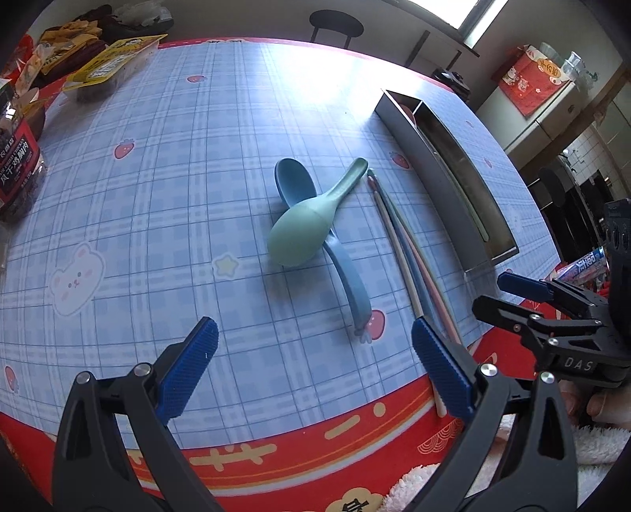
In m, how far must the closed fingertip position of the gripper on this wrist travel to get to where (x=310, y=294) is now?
0.047

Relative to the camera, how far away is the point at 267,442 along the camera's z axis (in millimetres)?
124

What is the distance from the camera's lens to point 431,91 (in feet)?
1.570

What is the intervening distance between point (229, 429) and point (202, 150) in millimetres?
235

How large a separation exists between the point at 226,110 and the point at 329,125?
0.125 m

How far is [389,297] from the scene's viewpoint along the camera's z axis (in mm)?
195

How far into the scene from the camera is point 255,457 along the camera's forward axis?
116 mm

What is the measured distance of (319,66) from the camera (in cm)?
34.8

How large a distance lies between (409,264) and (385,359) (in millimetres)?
90

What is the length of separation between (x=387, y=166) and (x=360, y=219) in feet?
0.313

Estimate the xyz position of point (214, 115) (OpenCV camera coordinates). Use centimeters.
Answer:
(-11.3, -15.3, 22.4)

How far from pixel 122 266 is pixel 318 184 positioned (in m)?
0.184

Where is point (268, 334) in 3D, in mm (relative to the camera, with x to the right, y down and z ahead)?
(-32, 56, 157)

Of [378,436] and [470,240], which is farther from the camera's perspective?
[470,240]

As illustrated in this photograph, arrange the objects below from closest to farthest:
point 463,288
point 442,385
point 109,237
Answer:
1. point 442,385
2. point 109,237
3. point 463,288

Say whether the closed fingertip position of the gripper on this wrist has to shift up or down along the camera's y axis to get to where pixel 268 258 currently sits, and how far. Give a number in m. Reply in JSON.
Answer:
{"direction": "up", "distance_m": 0.031}

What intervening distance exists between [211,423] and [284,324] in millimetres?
89

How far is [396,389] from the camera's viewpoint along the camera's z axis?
164mm

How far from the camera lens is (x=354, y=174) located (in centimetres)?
23.0

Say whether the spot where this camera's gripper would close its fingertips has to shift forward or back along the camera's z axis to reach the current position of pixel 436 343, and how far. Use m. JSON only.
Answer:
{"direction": "back", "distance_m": 0.047}

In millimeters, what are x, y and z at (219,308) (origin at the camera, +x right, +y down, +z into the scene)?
(-65, 38, 154)

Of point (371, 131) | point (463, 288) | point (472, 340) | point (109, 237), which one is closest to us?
point (109, 237)

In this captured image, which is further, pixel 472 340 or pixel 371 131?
pixel 371 131

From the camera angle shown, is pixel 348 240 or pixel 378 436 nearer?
pixel 378 436

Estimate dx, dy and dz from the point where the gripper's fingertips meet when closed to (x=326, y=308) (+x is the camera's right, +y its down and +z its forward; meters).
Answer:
(0.009, 0.007, 0.046)

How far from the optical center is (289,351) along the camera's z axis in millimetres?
156

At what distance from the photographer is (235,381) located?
0.137m
